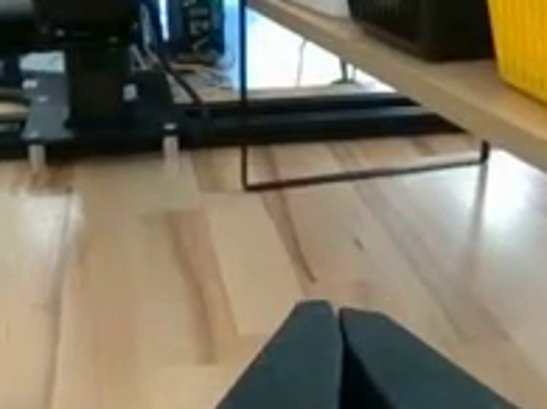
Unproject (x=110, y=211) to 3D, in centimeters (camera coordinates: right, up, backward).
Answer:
(-11.3, -0.5, -63.4)

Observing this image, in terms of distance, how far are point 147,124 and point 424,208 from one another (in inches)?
9.43

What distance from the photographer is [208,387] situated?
435mm

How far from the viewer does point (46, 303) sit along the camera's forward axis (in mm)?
511

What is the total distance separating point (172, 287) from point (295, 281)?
7.2 centimetres

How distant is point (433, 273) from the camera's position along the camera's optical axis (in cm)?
54.7

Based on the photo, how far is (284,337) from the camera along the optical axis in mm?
97

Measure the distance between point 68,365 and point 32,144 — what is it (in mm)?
302

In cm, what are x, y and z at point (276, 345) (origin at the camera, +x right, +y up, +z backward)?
(0.0, -1.4, -9.3)

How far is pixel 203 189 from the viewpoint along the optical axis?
666 millimetres

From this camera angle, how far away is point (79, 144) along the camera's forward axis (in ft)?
2.373

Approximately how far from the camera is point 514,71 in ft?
1.167

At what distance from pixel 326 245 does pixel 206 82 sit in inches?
12.41

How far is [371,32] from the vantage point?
47.1cm

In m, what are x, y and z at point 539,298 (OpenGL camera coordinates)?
(0.150, -0.053, -0.518)

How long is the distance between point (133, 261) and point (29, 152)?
217mm

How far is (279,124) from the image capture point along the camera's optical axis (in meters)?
0.764
